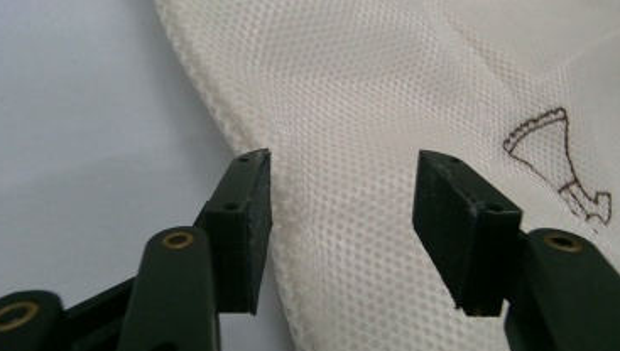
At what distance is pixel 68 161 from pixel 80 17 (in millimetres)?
69

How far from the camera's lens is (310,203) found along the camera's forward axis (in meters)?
0.148

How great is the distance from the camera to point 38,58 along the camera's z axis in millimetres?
148

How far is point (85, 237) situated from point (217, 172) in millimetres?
53

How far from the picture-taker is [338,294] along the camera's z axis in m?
0.132

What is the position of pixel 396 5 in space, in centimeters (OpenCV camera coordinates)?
(5.1, -10.1, 21.8)

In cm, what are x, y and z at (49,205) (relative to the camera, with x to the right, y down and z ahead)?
(-9.3, 1.1, 12.9)

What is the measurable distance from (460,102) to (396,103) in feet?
0.140

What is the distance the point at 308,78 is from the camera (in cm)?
18.0

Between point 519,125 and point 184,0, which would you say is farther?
point 519,125

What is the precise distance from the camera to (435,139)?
192mm

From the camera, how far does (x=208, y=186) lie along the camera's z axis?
0.151 meters

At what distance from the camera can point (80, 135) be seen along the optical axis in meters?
0.142

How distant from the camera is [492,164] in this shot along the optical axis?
7.78 inches

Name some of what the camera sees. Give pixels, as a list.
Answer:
- mesh [347, 199]

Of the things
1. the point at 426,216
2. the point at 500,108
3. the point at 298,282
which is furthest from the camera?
the point at 500,108

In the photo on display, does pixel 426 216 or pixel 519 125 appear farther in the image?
pixel 519 125

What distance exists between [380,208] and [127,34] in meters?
0.137
